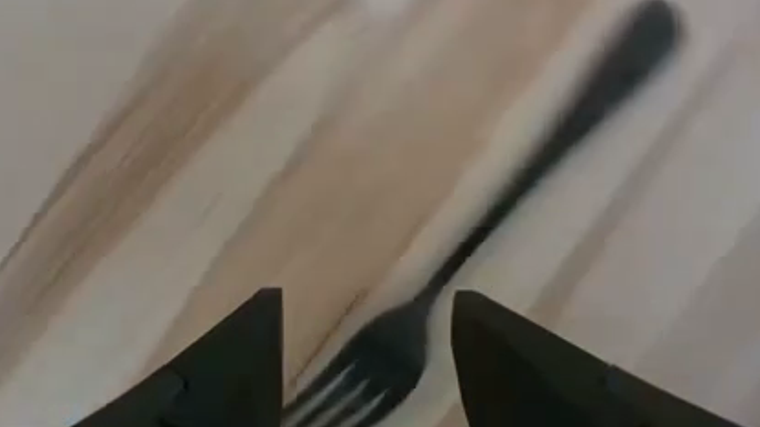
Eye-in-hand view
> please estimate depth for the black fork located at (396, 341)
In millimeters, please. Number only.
169
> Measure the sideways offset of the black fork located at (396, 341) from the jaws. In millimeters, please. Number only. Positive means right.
12
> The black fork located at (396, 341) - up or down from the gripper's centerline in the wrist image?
down
